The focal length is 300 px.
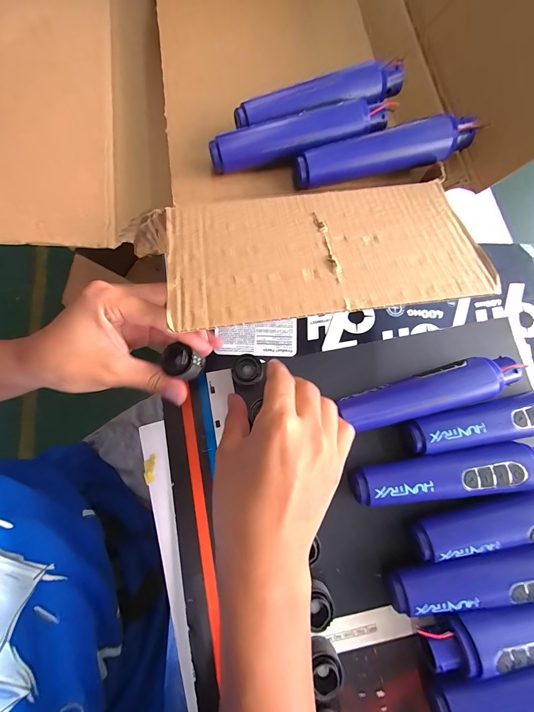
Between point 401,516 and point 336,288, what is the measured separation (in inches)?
8.46

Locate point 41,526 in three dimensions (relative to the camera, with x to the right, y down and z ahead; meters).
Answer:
(-0.214, 0.162, 0.283)

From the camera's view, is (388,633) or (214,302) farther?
(388,633)

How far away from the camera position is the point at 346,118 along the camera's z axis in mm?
286

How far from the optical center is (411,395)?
0.26 meters

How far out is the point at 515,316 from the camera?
0.31 meters

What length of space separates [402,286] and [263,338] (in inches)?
5.47

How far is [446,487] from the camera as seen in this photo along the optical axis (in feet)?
0.82

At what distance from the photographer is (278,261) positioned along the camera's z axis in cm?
22.9

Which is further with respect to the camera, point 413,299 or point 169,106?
point 169,106

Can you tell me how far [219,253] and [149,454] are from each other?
0.620ft

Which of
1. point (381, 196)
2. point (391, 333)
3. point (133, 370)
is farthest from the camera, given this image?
point (391, 333)

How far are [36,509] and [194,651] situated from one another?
0.20m

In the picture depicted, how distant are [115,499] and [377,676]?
338 mm

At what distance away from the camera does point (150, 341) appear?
27.3 centimetres

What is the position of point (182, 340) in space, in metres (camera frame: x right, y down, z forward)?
(-0.067, -0.012, 0.235)

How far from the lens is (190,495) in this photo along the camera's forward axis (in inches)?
10.59

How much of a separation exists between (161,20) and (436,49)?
0.33m

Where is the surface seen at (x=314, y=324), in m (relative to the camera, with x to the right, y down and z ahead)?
(0.049, -0.033, 0.311)

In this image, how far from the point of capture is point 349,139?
0.28 metres

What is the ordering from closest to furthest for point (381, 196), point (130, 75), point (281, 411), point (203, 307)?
1. point (281, 411)
2. point (203, 307)
3. point (381, 196)
4. point (130, 75)

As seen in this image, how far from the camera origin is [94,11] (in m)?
0.38

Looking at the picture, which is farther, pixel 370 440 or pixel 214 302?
pixel 370 440
